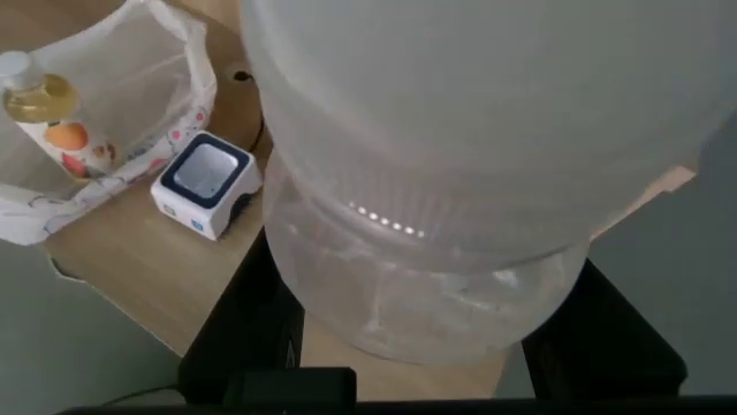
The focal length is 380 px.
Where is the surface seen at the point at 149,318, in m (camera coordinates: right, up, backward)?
(-0.264, -0.138, -0.456)

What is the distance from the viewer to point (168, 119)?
0.61m

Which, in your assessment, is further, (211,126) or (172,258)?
(211,126)

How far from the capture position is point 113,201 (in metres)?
0.53

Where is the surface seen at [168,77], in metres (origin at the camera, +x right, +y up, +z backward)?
(-0.321, 0.207, -0.611)

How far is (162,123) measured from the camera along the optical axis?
1.995ft

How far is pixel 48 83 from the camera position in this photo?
1.412ft

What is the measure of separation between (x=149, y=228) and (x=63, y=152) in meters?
0.14

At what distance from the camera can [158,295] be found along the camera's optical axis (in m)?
0.47

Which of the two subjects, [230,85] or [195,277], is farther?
[230,85]

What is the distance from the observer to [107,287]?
1.540ft

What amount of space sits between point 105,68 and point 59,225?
0.732ft

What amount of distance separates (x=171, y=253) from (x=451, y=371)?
0.39 metres

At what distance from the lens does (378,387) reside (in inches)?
17.33

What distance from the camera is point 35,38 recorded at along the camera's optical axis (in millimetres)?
689

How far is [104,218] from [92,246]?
4.2cm

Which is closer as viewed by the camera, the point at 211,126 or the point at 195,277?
the point at 195,277

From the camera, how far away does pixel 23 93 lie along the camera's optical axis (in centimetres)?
42.1

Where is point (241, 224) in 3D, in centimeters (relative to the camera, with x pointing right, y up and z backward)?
(-17.7, -2.7, -53.3)

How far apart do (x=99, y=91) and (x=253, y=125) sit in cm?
21.9

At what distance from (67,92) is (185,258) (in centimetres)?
24.2
